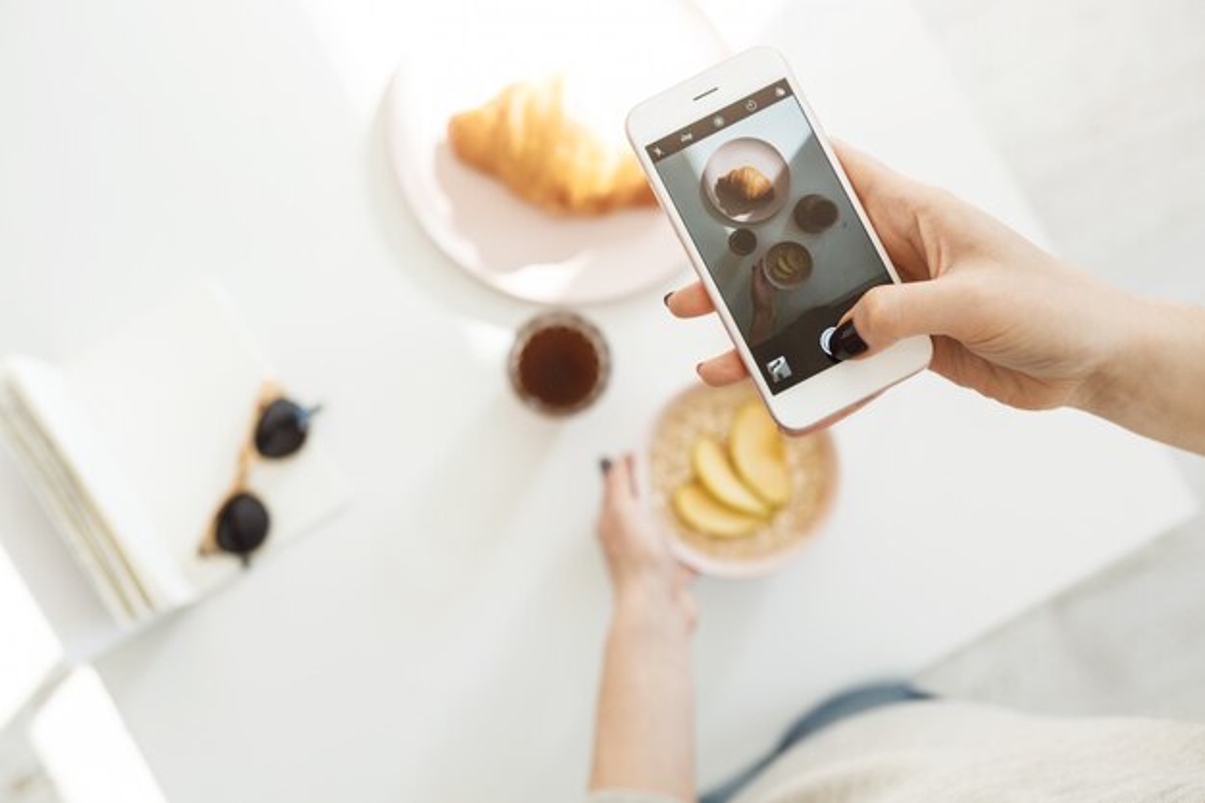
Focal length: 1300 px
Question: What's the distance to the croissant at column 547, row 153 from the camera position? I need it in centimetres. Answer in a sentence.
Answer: Along the camera's viewing axis, the croissant at column 547, row 153 is 88.1 cm out.

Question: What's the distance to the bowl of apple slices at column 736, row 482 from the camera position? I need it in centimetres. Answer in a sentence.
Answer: Along the camera's viewing axis, the bowl of apple slices at column 736, row 482 is 90.4 cm out.

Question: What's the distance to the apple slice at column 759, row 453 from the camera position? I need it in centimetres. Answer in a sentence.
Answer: Along the camera's viewing axis, the apple slice at column 759, row 453 is 90.2 cm out.

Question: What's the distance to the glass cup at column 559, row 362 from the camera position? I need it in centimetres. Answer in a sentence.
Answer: Along the camera's viewing axis, the glass cup at column 559, row 362 is 90.3 cm out.

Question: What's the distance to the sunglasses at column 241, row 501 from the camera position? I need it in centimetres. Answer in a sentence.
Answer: Along the camera's viewing axis, the sunglasses at column 241, row 501 are 88.3 cm out.

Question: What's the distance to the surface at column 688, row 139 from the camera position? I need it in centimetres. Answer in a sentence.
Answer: Along the camera's viewing axis, the surface at column 688, row 139 is 78.0 cm out.

